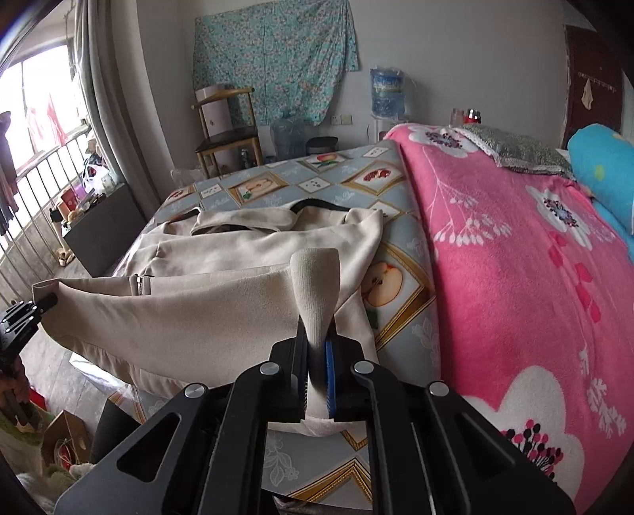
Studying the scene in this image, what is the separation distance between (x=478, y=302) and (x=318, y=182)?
438 millimetres

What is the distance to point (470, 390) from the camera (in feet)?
0.631

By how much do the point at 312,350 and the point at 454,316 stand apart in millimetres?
246

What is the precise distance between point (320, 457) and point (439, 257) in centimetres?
30.7

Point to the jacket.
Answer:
(206, 313)

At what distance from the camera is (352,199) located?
0.470 meters

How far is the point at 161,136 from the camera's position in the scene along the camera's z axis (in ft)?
4.367

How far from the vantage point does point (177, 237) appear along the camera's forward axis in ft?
1.458

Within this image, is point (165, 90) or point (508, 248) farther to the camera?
point (165, 90)

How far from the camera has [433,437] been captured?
0.049 metres

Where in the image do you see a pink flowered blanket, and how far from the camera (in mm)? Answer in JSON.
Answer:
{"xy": [515, 258], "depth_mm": 273}

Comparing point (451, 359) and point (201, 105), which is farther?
point (201, 105)

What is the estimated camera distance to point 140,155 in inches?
54.57

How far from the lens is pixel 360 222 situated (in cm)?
38.9

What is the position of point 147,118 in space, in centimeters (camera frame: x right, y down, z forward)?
(-119.7, -103.8, 121.9)

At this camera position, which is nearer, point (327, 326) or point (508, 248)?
point (327, 326)

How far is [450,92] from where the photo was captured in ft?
4.602

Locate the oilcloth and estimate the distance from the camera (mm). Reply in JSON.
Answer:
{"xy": [277, 178], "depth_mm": 599}

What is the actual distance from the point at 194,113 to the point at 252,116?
61.9 centimetres

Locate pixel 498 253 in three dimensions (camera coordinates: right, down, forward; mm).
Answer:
(269, -13, 282)
